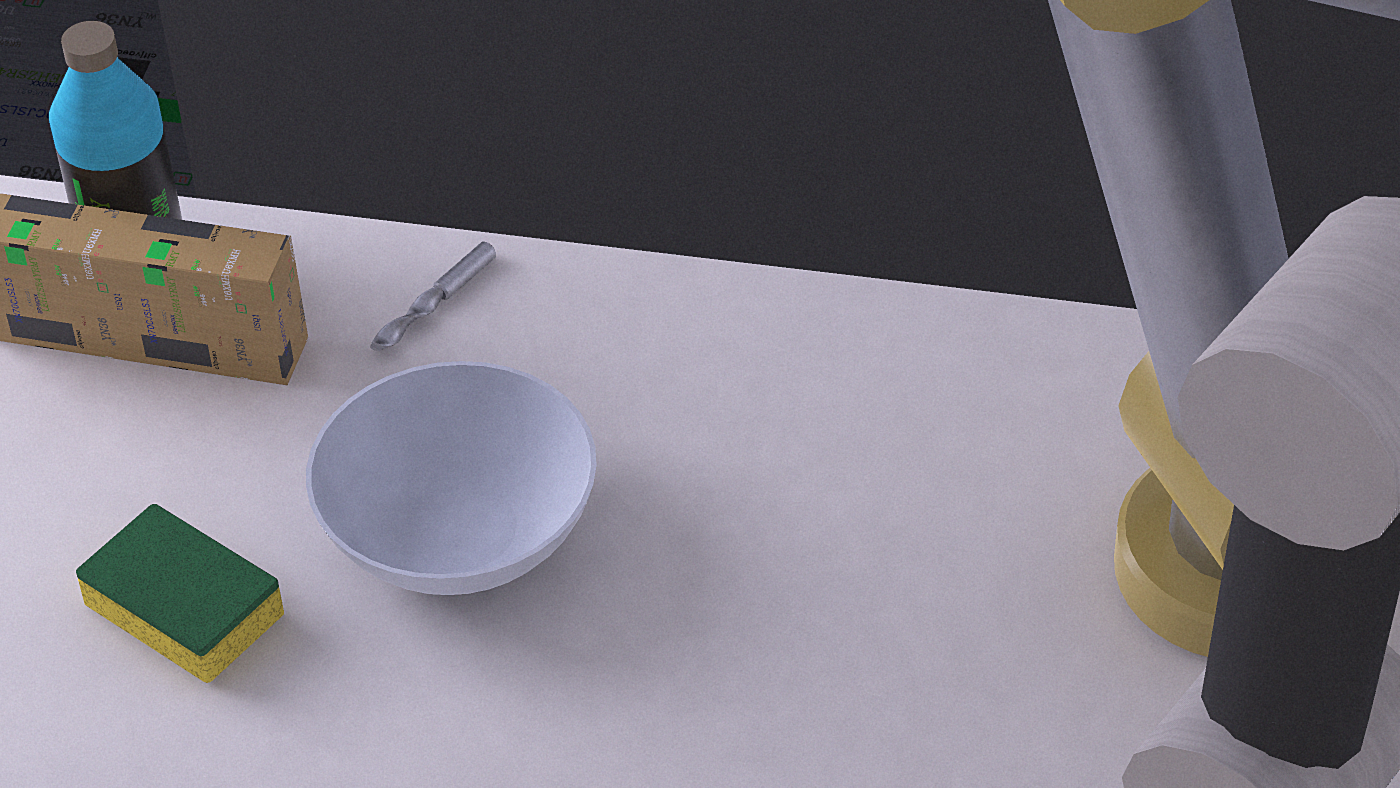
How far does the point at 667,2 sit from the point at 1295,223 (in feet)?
1.571

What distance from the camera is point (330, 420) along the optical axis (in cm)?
176.9

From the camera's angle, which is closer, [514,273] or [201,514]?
[201,514]

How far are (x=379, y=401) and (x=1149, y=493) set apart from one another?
0.432 meters

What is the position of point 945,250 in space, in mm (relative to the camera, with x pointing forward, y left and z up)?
(2380, -184, 107)

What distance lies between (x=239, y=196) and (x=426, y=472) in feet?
2.423

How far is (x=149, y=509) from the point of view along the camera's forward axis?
176.1 centimetres

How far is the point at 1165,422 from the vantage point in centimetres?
165.6

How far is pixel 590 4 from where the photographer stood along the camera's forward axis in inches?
89.43

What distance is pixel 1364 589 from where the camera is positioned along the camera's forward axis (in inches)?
53.29

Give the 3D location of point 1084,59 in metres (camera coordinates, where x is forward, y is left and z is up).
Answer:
(1.395, -0.168, 0.147)

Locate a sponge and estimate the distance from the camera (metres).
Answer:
[180, 592], 1.720 metres

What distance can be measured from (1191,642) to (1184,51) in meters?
0.430

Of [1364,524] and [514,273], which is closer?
[1364,524]

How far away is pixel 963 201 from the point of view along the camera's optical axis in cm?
234.0

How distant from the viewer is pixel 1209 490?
1627 mm

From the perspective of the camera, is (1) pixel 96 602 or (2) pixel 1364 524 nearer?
(2) pixel 1364 524

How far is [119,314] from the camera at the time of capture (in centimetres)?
185.2
